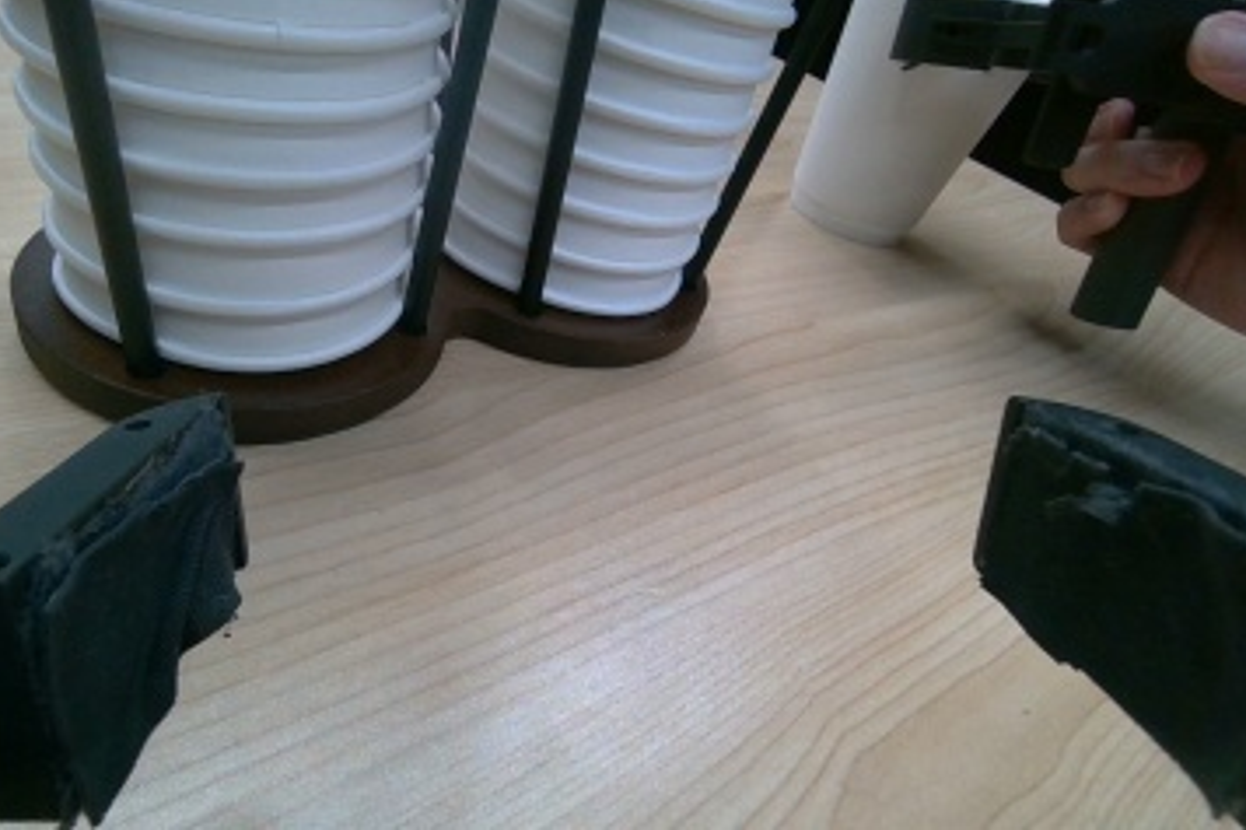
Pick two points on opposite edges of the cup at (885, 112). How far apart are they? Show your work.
Real size ~ 7.0 cm
Endpoints: (832, 72), (958, 167)
Size in pixels = sqrt((958 - 832)**2 + (167 - 72)**2) = 158 px
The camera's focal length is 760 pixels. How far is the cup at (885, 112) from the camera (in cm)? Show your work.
Depth = focal length * real size / size in pixels = 760 * 7.0 / 158 = 33.7 cm
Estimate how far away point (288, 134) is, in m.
0.138
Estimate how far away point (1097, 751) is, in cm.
15.9
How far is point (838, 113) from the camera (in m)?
0.338
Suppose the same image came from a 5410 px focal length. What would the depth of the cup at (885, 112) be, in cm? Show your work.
Depth = focal length * real size / size in pixels = 5410 * 7.0 / 158 = 239.7 cm
